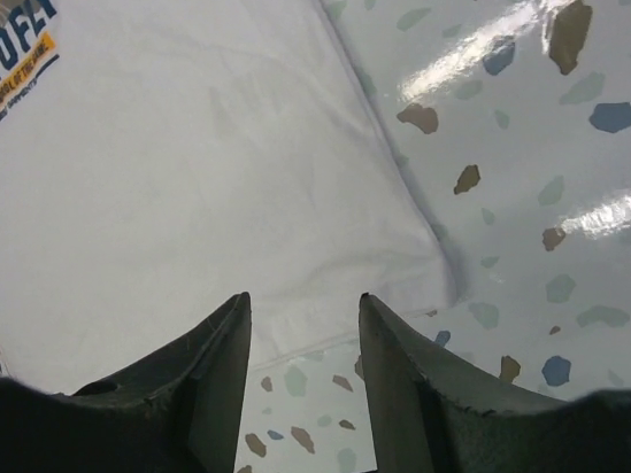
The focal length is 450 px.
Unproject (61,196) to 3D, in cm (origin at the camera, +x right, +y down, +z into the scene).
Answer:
(-18.7, -2.9, 32.9)

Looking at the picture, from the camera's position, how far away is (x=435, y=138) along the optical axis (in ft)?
0.688

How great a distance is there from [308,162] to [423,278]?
0.084 metres

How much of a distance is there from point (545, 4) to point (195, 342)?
0.602 feet

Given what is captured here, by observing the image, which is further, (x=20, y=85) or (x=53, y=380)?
(x=53, y=380)

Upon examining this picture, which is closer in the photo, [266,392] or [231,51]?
[231,51]

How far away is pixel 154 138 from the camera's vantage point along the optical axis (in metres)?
0.279

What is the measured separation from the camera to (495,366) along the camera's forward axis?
0.729 feet

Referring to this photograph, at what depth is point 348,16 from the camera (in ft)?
0.700

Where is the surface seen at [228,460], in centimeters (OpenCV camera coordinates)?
(-2.1, 5.3, 10.4)

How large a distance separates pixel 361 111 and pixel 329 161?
0.097ft

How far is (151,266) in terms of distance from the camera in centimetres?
30.7

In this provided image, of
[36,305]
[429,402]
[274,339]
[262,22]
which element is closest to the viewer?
[429,402]

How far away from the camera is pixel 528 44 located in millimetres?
186

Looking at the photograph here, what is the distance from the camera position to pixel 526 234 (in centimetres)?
20.3

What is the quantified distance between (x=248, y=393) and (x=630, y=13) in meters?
0.277

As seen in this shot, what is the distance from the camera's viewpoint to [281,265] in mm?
262

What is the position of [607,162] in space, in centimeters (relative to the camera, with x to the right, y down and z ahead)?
(11.8, -3.0, 18.4)

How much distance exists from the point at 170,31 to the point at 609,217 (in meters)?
0.240

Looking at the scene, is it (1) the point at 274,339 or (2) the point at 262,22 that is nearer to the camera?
(2) the point at 262,22

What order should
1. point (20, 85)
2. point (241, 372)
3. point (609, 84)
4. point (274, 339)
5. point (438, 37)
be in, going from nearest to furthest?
point (241, 372)
point (609, 84)
point (438, 37)
point (274, 339)
point (20, 85)

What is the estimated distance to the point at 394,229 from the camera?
8.97 inches
